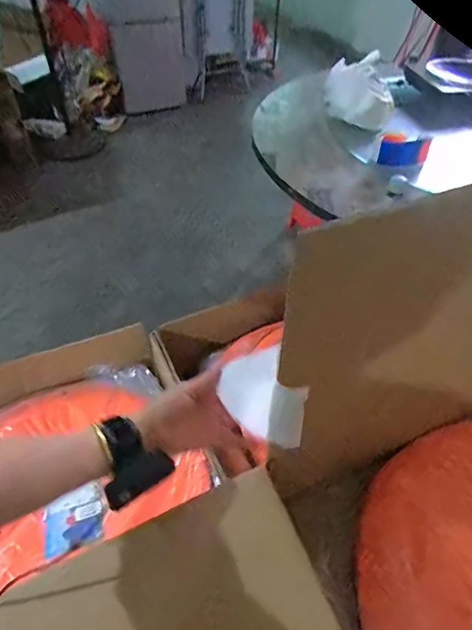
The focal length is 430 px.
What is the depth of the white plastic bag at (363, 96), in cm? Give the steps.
Edge pixels: (374, 50), (374, 132)
Actual size ≈ 26.8 cm
Size in the image = 132 - 50 = 82 px
Depth = focal length * actual size / size in the image = 430 * 26.8 / 82 = 140.5 cm
